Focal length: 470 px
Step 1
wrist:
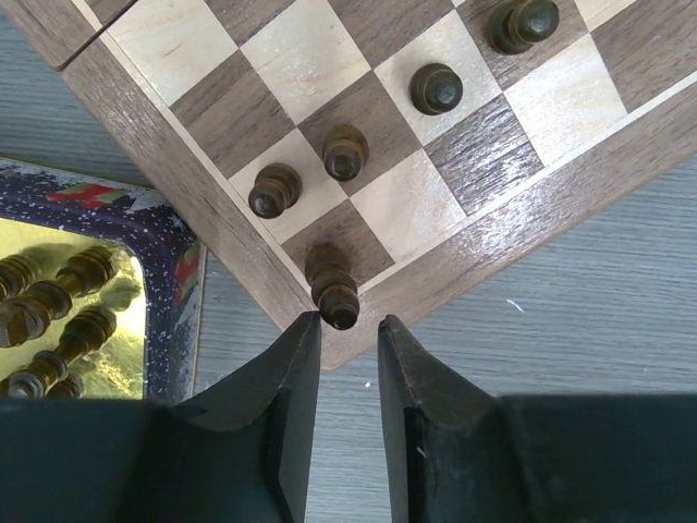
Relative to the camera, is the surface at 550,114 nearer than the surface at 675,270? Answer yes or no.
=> yes
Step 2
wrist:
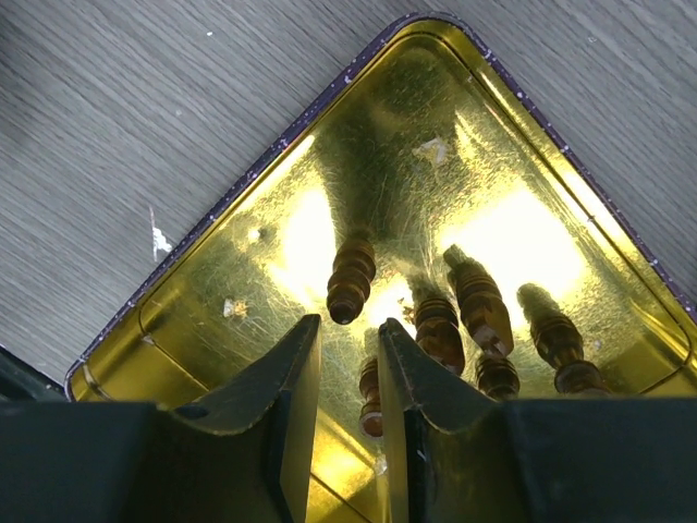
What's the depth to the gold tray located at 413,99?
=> The distance between the lens and the gold tray located at 413,99 is 16.0 centimeters.
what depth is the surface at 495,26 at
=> Seen from the camera, the surface at 495,26 lies at a depth of 15.4 centimeters.
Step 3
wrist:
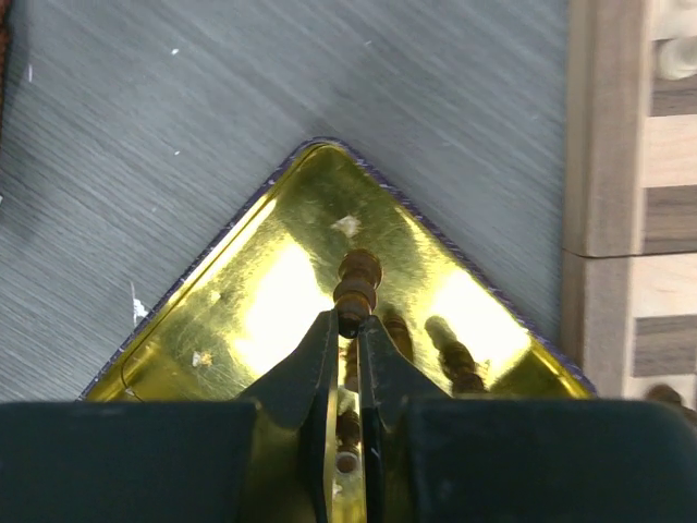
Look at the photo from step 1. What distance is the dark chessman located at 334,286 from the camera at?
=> The camera sees the dark chessman located at 334,286 at a depth of 15.5 centimeters.
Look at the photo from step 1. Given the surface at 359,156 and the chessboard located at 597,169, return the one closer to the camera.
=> Between the chessboard located at 597,169 and the surface at 359,156, the nearer to the camera turns out to be the surface at 359,156.
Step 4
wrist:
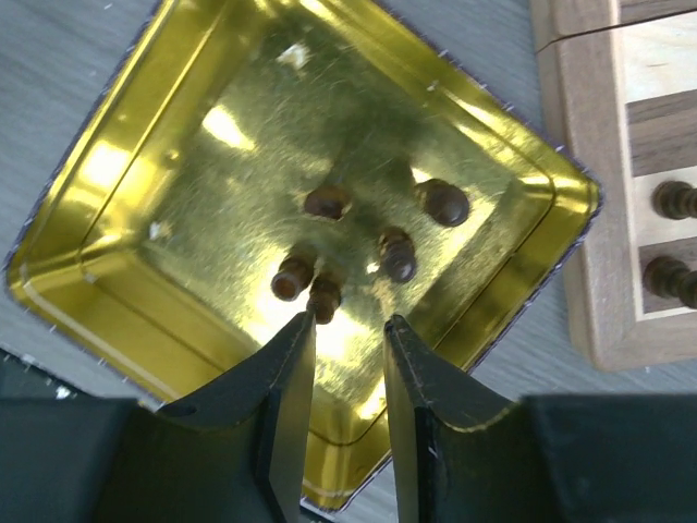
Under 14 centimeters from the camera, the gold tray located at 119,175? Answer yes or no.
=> no
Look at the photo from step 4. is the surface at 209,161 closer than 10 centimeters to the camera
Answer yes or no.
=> no
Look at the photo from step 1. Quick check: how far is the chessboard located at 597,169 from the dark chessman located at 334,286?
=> The chessboard located at 597,169 and the dark chessman located at 334,286 sit about 9.8 centimeters from each other.
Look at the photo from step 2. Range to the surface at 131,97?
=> The surface at 131,97 is at a depth of 17.5 centimeters.
